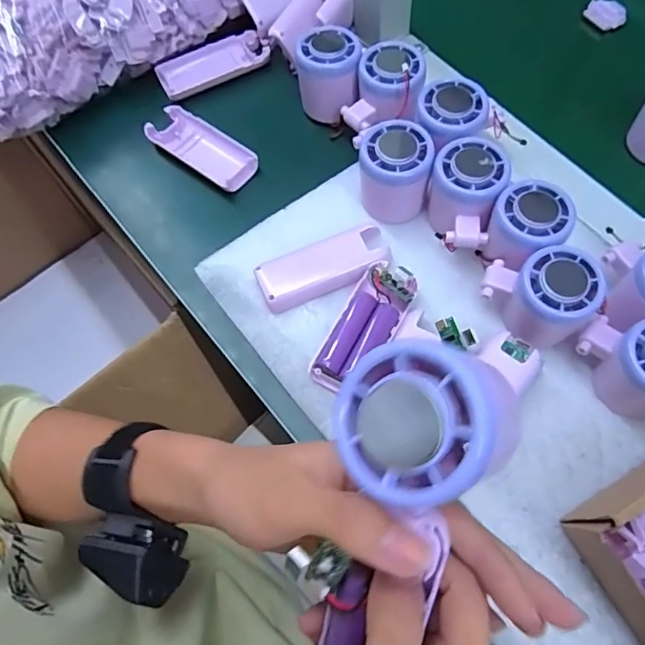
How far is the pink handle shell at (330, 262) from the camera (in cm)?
38.5
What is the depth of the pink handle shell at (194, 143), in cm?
43.9
